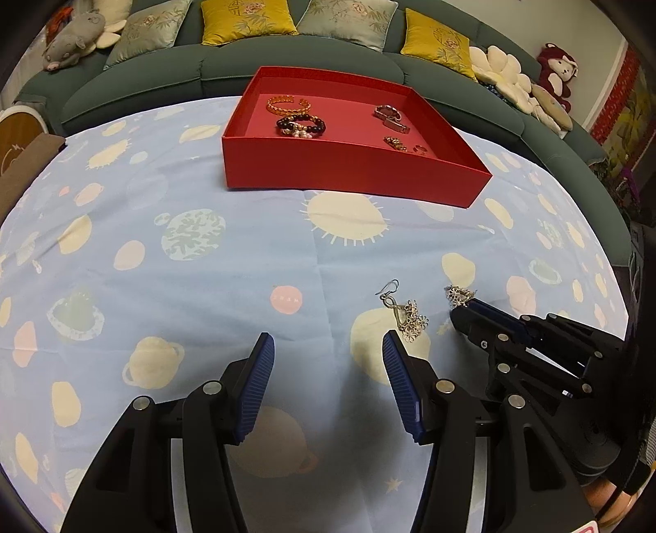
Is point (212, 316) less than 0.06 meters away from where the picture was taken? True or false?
false
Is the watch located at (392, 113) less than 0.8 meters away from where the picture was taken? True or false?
true
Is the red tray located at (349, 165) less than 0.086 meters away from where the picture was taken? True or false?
false
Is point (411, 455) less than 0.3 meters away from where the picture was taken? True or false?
true
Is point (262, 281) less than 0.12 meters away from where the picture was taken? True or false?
false
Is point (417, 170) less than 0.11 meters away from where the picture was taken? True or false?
false
